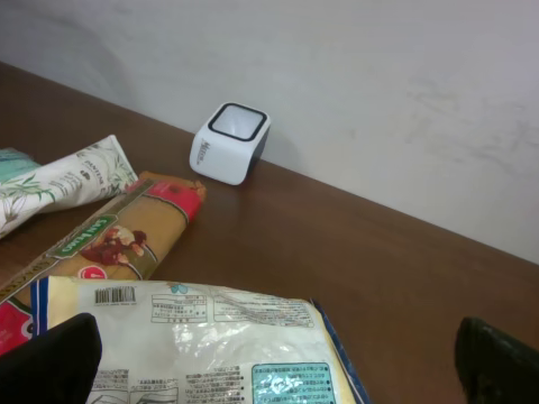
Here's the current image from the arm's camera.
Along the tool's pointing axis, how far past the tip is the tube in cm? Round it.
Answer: 24
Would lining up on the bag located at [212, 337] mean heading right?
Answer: No
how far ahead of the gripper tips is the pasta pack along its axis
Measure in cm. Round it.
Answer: 20
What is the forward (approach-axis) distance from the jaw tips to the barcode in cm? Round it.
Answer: 13
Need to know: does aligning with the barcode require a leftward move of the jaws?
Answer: Yes
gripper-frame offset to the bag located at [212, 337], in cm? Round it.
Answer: left by 5, down by 13, forward by 12
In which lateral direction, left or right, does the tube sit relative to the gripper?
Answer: left
